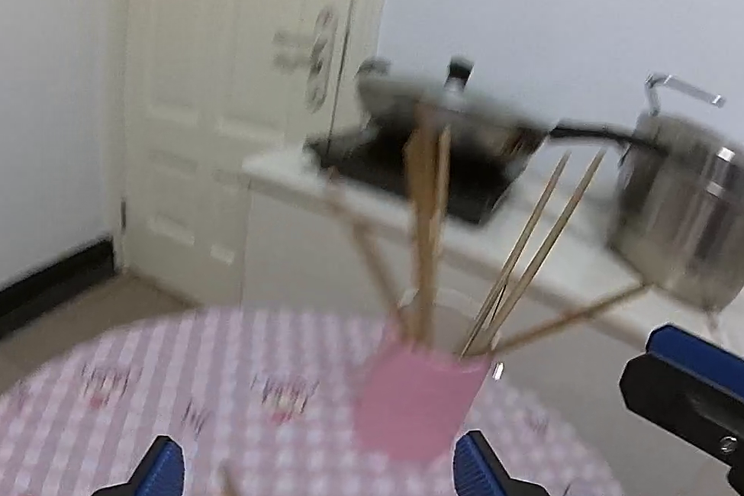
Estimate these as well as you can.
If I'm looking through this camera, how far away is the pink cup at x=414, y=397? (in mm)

around 307 millimetres

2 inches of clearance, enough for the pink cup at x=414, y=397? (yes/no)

no

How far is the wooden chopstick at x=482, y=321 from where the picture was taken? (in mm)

around 328 millimetres

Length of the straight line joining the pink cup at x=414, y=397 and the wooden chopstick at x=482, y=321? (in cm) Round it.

around 8 centimetres

